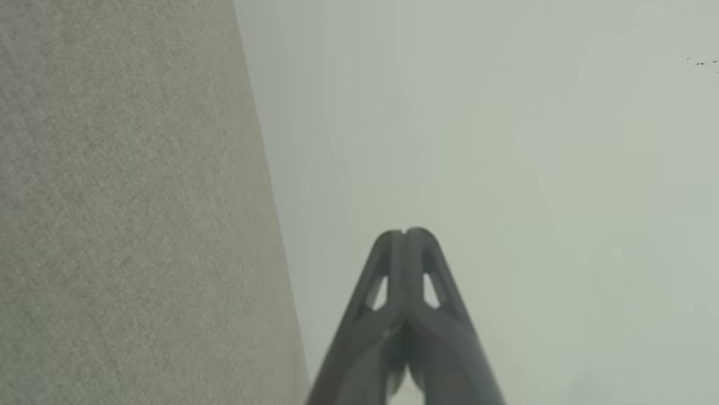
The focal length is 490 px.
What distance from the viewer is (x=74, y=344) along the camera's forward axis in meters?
0.20

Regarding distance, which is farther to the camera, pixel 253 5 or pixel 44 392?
pixel 253 5

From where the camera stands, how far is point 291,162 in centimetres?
68.4

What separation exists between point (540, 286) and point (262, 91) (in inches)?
20.15

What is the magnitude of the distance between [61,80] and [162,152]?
0.07 meters

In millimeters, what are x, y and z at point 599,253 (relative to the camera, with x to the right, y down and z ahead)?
(371, 80, 712)

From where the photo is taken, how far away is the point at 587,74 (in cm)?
57.5

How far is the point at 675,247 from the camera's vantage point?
694 millimetres

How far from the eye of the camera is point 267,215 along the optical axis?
420mm

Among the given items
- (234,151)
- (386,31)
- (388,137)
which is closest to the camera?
(234,151)

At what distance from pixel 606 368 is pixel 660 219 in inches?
13.00

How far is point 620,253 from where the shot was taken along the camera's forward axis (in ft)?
2.33

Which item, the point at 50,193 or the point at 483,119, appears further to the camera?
the point at 483,119

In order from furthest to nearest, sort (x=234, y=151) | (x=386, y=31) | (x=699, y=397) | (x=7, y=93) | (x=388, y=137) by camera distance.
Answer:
(x=699, y=397) → (x=388, y=137) → (x=386, y=31) → (x=234, y=151) → (x=7, y=93)

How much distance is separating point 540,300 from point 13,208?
744 mm

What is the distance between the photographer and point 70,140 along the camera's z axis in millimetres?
202

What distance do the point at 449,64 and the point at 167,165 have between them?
0.41 metres

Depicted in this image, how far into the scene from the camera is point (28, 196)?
18.2 centimetres

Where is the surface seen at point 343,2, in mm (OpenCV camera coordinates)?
(-18, -230, 567)

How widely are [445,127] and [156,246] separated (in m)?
0.45

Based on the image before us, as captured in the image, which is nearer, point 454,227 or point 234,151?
point 234,151

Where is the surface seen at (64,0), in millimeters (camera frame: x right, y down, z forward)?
(-113, -78, 200)

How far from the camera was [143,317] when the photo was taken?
0.807 feet
